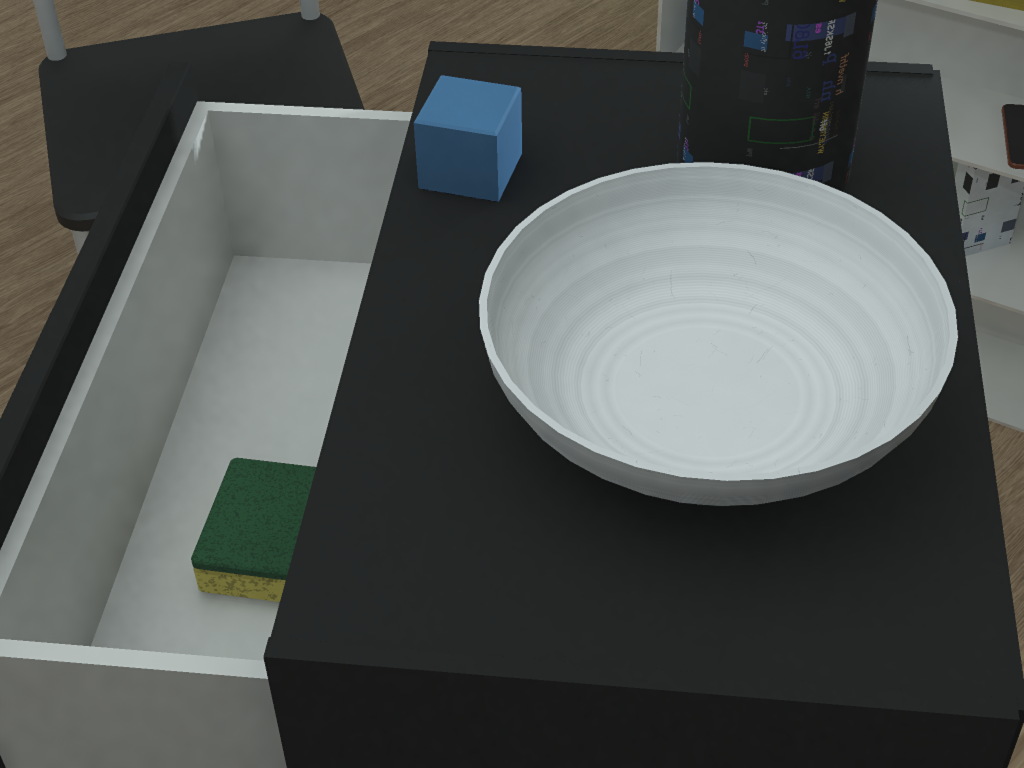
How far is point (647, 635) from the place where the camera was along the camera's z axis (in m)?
0.57

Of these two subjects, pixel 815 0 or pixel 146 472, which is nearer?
pixel 815 0

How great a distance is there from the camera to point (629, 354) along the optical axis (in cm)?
67.2

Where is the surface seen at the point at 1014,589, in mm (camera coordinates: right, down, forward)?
(692, 283, 2208)

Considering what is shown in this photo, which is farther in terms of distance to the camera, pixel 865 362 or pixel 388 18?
pixel 388 18

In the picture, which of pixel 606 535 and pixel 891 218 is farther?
pixel 891 218

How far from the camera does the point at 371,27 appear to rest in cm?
326.1

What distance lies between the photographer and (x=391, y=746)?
600mm

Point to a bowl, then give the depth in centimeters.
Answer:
[717, 331], 68.1 centimeters

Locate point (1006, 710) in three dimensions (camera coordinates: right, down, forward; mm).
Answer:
(169, 111, 547)

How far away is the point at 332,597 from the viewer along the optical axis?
1.929ft

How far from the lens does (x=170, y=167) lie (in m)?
0.84

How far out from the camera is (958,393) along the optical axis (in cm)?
65.7

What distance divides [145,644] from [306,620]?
19.2cm

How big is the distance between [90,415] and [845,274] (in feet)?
1.11

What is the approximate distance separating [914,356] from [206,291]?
42.0 centimetres

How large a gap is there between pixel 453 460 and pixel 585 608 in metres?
0.09

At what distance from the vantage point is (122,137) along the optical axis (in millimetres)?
2218
